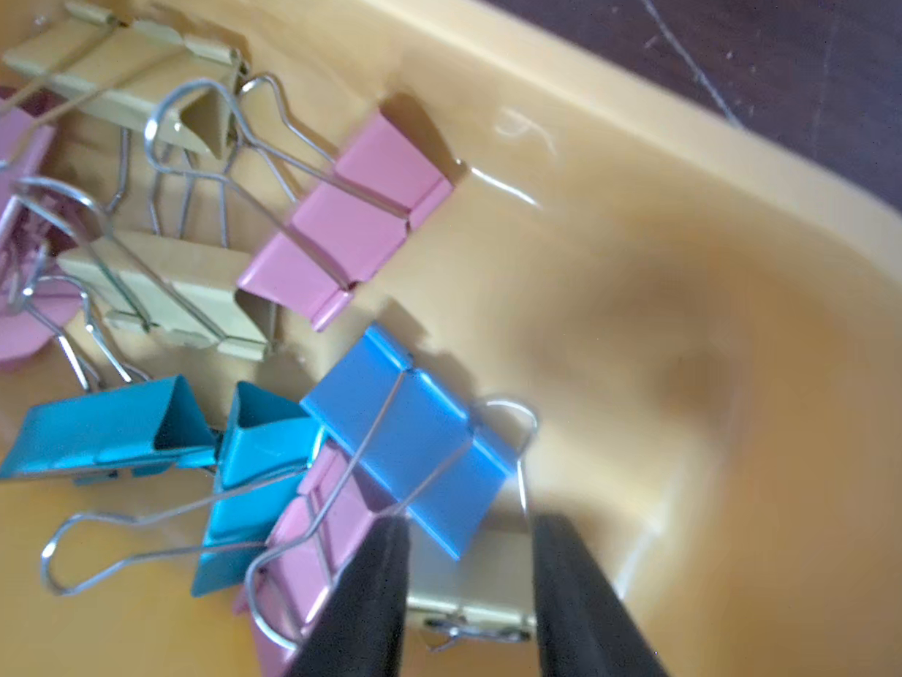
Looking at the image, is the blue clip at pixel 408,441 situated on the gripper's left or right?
Left, no doubt.
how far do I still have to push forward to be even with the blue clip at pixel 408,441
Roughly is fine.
32 mm forward.
